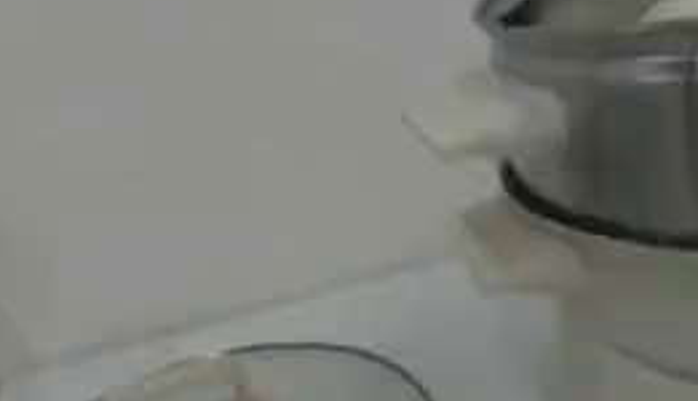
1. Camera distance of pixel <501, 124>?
33.4 cm
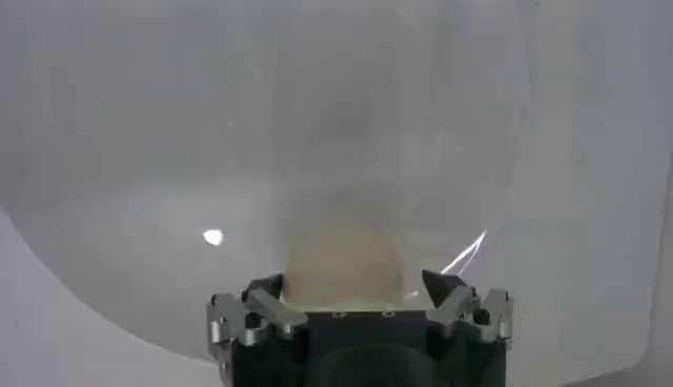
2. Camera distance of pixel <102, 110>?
19.1 cm
